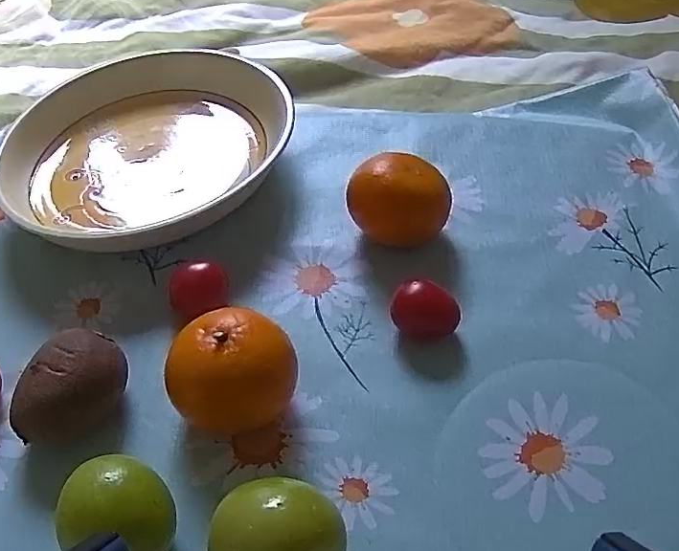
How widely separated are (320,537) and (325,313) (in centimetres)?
14.8

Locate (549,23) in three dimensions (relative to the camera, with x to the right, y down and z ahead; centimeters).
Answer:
(29.2, -36.5, 94.2)

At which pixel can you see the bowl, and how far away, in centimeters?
(147, 232), 38.0 centimeters

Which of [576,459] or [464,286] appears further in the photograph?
[464,286]

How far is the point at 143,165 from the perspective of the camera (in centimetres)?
45.6

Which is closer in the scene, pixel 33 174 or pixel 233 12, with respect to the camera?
pixel 33 174

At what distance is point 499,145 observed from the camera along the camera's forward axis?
0.473m

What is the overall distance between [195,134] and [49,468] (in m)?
0.249

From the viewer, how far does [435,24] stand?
0.920 m

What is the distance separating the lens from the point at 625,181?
449mm

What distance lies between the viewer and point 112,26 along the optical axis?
99.1 centimetres

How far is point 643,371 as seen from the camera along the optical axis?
0.347 meters

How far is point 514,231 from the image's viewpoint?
0.416 metres

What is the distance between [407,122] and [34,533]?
0.352m

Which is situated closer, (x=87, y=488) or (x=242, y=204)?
(x=87, y=488)

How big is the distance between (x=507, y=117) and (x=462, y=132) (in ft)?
0.137

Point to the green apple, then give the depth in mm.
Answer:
[278, 545], 247 mm

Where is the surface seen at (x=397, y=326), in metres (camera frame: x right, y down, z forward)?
(0.030, 0.026, 0.363)

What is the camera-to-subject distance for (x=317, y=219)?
0.425 metres
